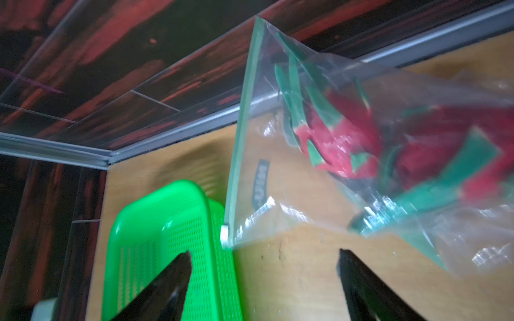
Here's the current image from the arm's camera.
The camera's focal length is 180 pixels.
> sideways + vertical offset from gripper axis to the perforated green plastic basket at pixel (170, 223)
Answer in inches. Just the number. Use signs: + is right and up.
-8.6, -9.1
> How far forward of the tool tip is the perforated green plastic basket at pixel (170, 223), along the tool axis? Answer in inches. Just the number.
10.1
